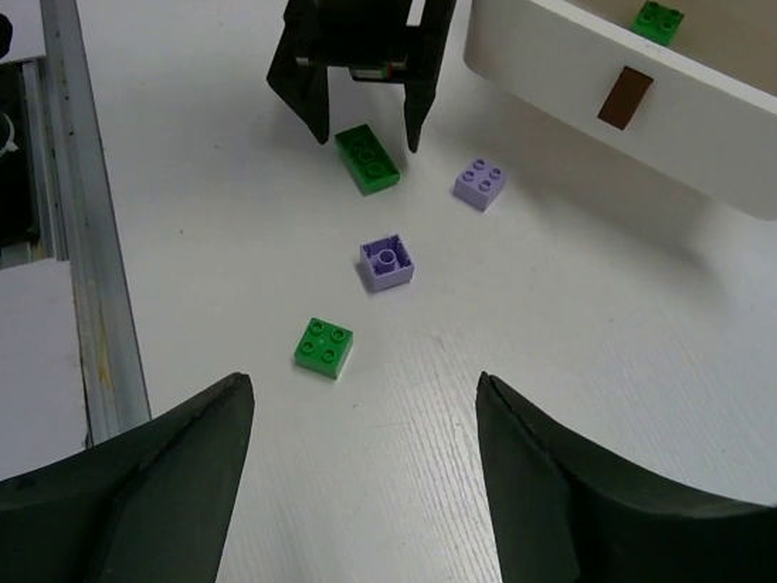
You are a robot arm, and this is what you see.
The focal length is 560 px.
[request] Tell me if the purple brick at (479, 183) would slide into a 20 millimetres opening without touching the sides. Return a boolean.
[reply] false
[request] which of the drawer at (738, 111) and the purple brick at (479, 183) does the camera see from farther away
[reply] the purple brick
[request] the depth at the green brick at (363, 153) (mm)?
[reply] 475 millimetres
